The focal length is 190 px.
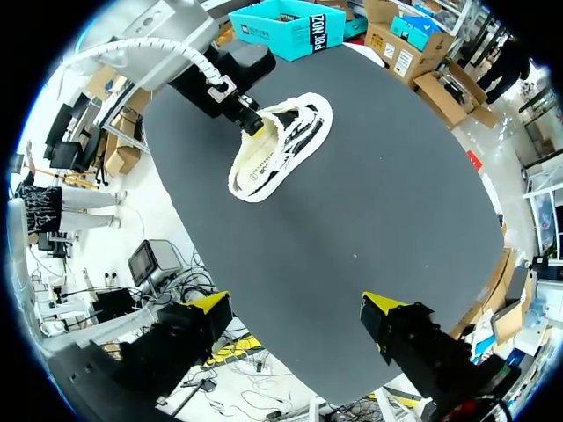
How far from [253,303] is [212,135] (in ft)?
1.255

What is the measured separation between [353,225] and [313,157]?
0.150m

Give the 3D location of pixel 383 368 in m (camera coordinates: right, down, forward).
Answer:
(0.207, 0.331, 0.288)

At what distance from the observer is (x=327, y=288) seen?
318 mm

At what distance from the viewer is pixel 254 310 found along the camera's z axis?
0.326 m

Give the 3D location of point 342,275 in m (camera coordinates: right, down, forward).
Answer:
(0.089, 0.093, 0.318)

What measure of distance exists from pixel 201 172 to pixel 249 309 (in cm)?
30.9

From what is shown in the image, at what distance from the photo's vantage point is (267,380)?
1018 millimetres

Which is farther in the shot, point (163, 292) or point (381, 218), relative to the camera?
point (163, 292)

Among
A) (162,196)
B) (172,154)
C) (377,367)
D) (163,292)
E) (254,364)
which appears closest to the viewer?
(377,367)

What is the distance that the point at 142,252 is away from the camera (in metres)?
0.806

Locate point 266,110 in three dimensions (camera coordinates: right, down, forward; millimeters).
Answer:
(-45, -192, 267)

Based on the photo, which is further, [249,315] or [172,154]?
[172,154]

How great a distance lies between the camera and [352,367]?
11.66 inches

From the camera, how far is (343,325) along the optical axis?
0.309 metres

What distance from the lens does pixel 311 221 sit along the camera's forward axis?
0.332 metres

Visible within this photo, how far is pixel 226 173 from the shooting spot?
0.357m

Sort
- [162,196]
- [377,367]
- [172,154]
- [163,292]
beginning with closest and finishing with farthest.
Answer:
[377,367] → [172,154] → [163,292] → [162,196]

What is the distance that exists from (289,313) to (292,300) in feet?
0.091

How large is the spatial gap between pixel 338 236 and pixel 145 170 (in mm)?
1801

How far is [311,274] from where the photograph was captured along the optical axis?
0.323 meters

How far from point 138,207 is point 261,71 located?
1.738 meters

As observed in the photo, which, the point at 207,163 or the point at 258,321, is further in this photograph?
the point at 207,163
